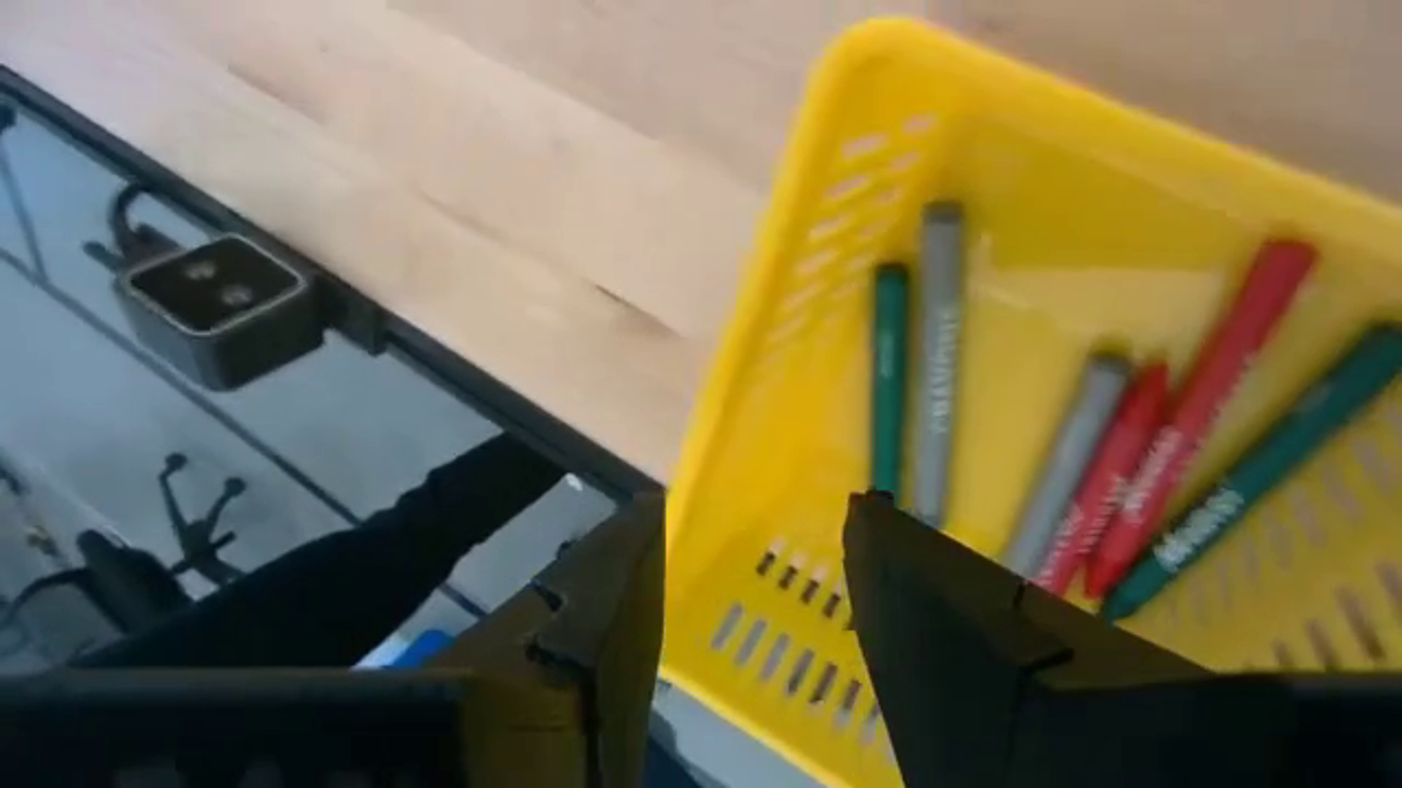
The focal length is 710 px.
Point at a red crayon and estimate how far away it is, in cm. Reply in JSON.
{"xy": [1282, 263], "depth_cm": 11.9}
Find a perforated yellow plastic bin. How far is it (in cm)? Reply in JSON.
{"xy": [1127, 211], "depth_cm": 13.0}
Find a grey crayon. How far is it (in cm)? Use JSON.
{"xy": [1107, 373], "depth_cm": 14.0}
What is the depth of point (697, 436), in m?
0.13
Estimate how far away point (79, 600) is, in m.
2.51
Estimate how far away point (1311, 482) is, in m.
0.13
